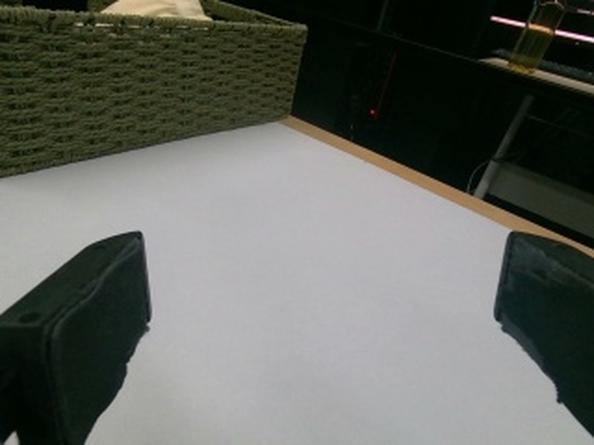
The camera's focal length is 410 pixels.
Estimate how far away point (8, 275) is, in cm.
22.9
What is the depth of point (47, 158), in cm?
32.6
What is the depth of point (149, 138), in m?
0.398
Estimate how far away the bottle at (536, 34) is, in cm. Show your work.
Physical size: about 8.0 cm
Edges: (524, 29), (551, 42)
Size in the image = sqrt((551 - 524)^2 + (42 - 29)^2) = 30 px
Distance from the camera = focal length * physical size / size in the image = 410 * 8.0 / 30 = 109.3 cm
